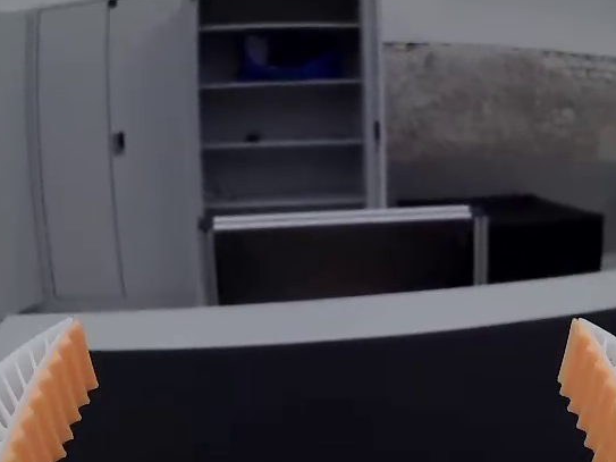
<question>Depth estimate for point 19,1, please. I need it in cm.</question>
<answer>336.4 cm.</answer>
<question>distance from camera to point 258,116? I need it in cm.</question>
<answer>379.8 cm.</answer>
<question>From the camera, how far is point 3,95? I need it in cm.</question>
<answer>309.3 cm.</answer>
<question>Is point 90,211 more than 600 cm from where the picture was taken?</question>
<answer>Nope.</answer>
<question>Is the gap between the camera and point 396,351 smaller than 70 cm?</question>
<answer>Nope.</answer>
